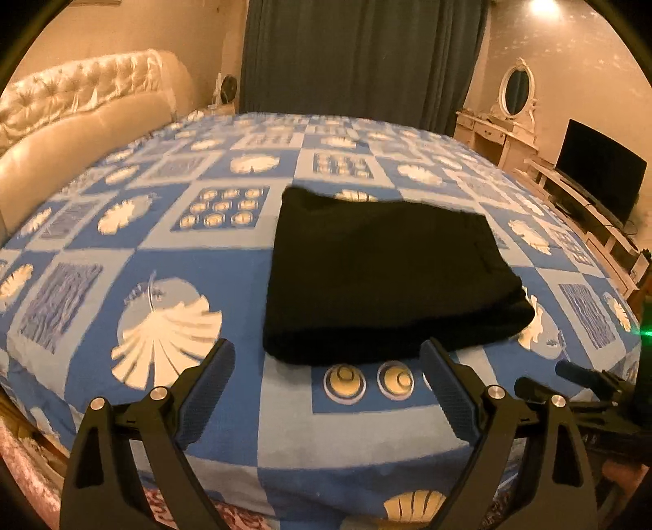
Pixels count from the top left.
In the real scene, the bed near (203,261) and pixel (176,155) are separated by 611 millimetres, point to point.
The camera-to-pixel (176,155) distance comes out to 645 millimetres.
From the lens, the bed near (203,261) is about 293 millimetres away.
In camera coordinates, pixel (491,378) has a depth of 203 millimetres.
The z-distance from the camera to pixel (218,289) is 262 millimetres.
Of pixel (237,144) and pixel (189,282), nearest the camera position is pixel (189,282).
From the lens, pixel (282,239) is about 263 millimetres away.
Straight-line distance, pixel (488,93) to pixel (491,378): 3595 millimetres.
